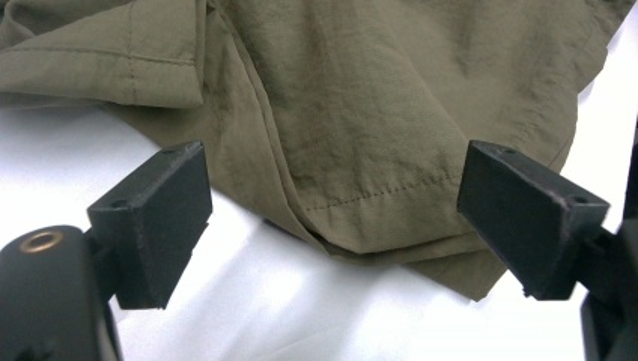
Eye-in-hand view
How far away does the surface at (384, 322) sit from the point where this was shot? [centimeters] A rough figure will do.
around 12 cm
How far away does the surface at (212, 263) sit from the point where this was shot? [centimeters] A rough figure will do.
around 12 cm
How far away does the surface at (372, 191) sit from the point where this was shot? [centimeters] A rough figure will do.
around 13 cm
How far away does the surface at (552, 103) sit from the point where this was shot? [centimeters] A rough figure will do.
around 18 cm
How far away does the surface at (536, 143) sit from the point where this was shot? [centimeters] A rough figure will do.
around 17 cm
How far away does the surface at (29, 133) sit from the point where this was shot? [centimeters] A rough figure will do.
around 13 cm
